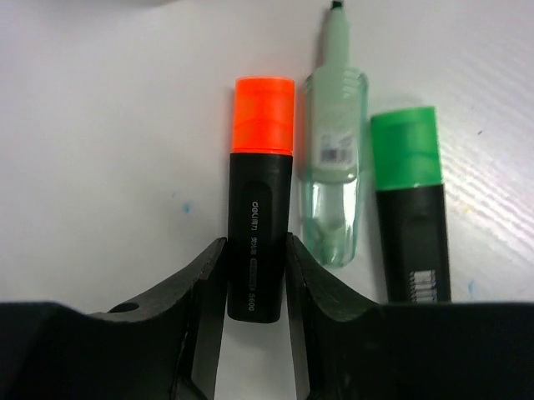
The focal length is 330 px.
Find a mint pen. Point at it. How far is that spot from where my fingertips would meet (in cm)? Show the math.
Where the fingertips would meet: pixel (257, 245), depth ≈ 14.9 cm
Mint pen: pixel (334, 183), depth ≈ 14.3 cm
Ahead = object depth - fingertip depth = 14.3 - 14.9 = -0.6 cm
Right of the fingertips ≈ 3.4 cm
Down from the fingertips ≈ -2.7 cm
Straight-line distance = √(ahead² + right² + down²) = √((-0.6)² + 3.4² + (-2.7)²) = 4.4 cm
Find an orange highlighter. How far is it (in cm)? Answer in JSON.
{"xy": [261, 167], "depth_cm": 13.2}
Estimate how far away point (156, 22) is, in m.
0.158
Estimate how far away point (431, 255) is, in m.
0.133
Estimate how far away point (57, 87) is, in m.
0.163
